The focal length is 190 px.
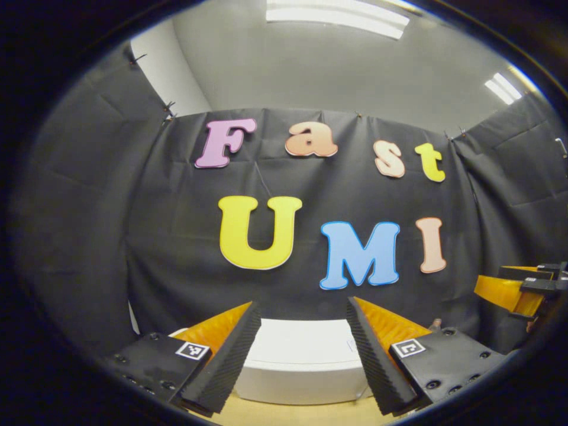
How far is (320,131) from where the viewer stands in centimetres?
90.5

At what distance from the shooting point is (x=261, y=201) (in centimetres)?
82.0

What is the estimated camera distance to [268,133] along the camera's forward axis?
0.92m

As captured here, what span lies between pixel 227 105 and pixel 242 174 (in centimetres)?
214.9

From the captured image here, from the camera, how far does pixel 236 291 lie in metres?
0.69

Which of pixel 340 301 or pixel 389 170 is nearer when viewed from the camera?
pixel 340 301

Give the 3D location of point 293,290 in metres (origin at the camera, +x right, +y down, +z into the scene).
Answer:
(0.034, 0.350, 0.698)

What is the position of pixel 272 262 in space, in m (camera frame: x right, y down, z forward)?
(-0.047, 0.220, 0.720)

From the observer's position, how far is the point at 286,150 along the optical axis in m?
0.90

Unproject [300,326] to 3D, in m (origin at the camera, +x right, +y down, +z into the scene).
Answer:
(0.044, 0.416, 0.505)

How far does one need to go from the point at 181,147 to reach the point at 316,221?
865mm

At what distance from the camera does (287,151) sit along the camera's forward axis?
2.921ft

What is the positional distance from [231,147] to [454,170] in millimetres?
1395

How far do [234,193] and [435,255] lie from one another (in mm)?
1040

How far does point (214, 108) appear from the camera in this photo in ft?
7.51

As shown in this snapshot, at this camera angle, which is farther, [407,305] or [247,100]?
[247,100]

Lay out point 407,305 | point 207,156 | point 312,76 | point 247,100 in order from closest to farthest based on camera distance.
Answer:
point 407,305 → point 207,156 → point 312,76 → point 247,100

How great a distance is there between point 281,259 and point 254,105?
2.44 m

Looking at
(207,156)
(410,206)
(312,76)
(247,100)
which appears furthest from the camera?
(247,100)

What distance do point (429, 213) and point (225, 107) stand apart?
2.82 m

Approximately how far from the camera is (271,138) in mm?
916

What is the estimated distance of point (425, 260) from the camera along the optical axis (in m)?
0.70

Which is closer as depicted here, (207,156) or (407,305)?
(407,305)
